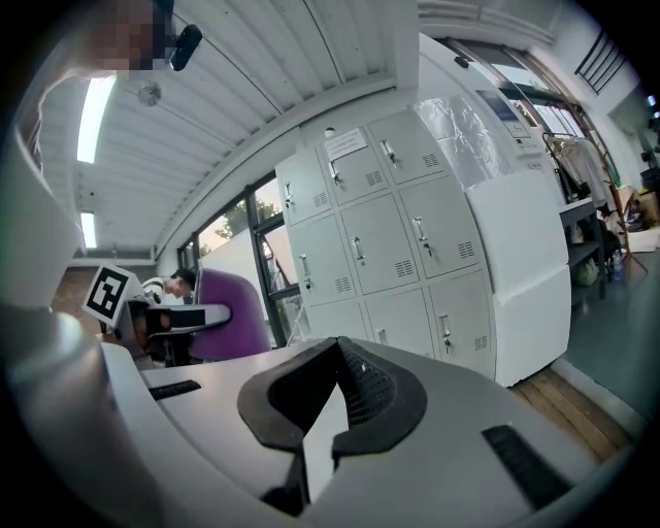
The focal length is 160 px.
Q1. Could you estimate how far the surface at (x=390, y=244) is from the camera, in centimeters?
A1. 66.1 centimeters.

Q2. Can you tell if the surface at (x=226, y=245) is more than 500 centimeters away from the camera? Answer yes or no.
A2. No.

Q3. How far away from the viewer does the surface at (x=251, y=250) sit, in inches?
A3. 78.6 inches.

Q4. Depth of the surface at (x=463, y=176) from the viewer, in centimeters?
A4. 54.8 centimeters.

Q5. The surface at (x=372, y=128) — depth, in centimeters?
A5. 68.2 centimeters.

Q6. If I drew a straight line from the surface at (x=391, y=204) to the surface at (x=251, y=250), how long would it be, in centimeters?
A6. 194.3 centimeters.

